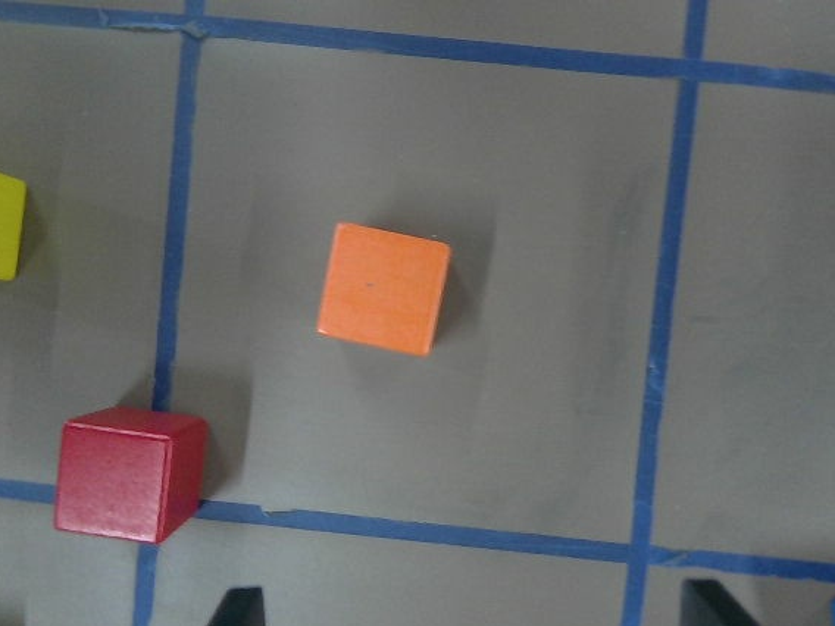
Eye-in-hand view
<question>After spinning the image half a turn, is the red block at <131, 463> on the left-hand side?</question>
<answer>no</answer>
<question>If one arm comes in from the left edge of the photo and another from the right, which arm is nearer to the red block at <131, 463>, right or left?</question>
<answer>left</answer>
